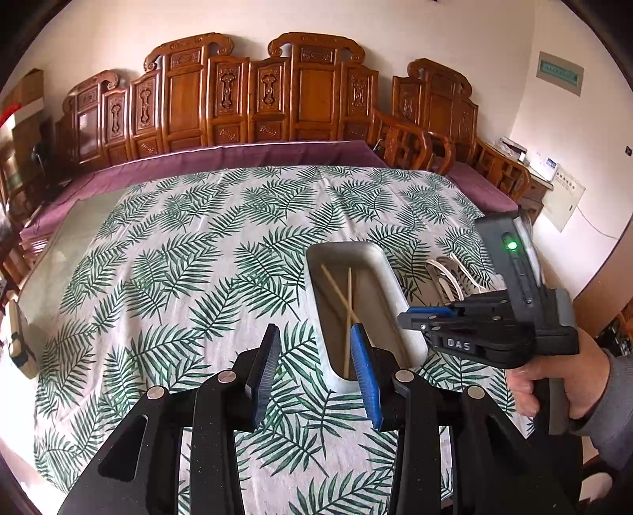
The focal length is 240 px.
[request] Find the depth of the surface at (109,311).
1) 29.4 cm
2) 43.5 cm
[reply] 1
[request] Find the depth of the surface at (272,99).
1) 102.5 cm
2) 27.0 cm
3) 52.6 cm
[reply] 1
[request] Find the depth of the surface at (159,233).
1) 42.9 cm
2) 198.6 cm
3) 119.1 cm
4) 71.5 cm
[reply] 1
